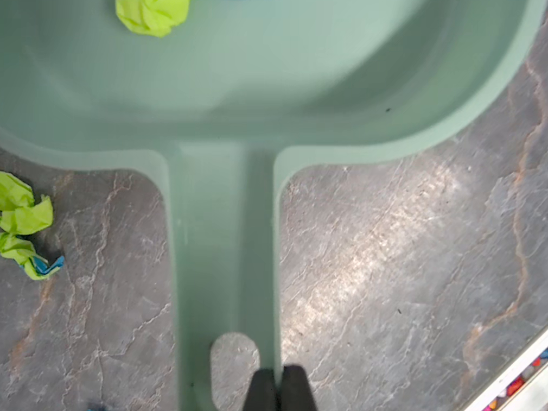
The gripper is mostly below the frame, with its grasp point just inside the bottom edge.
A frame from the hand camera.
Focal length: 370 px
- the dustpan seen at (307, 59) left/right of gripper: right
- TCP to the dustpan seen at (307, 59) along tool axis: 5.6 cm
